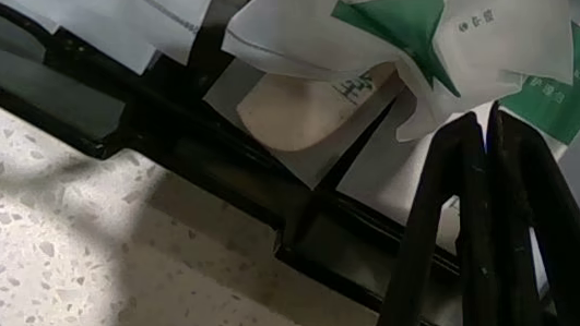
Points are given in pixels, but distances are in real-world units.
Operator: how far point (116, 239) from point (107, 71)
Robot: Somewhere around 6.0 cm.
Operator: Can you tell me whether point (107, 71) or point (116, 239) is closer to the camera?
Robot: Point (107, 71) is the nearer one.
Operator: Tell which is farther away: point (397, 0) or point (82, 38).
Robot: Point (82, 38).
Operator: what depth is point (319, 64) at
Robot: Point (319, 64) sits about 16.1 cm away.
Operator: Point (129, 226): how much farther than point (429, 21)?
Robot: It's 7.9 cm deeper.
Operator: What's the spatial distance between point (82, 38) and point (397, 0)?
Robot: I get 8.6 cm.
Operator: Point (429, 21) and point (319, 64): distance?
Robot: 2.7 cm
